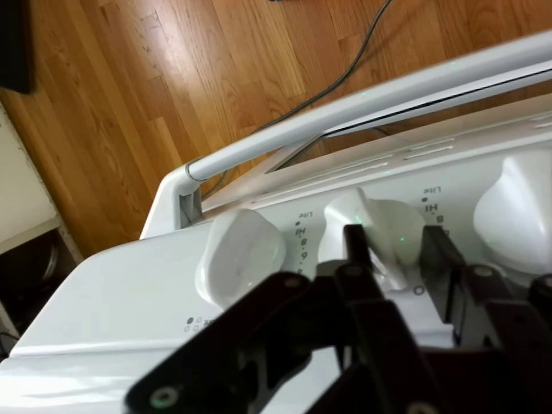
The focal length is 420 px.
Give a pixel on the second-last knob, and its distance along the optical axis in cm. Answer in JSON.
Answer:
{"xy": [378, 221], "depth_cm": 17.3}

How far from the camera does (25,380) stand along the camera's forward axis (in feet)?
0.845

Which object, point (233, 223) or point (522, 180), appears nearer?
point (522, 180)

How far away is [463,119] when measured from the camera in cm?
32.7

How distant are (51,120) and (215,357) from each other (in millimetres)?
1667

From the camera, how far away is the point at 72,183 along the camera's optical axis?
161.8cm

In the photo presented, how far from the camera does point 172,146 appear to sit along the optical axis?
136.9 cm

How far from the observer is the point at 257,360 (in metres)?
0.099

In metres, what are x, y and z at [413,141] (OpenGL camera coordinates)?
(0.105, 0.050, -0.315)

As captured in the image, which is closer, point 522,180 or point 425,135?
point 522,180

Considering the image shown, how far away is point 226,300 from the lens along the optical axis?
19.8 centimetres

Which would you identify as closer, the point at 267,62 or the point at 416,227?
the point at 416,227

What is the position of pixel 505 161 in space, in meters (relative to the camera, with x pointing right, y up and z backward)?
(0.091, 0.018, -0.161)

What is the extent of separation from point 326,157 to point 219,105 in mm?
909

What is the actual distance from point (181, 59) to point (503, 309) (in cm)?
126.5

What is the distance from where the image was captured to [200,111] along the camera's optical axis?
127.5cm

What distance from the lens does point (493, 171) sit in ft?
0.640

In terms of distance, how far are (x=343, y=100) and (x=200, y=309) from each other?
0.151 m
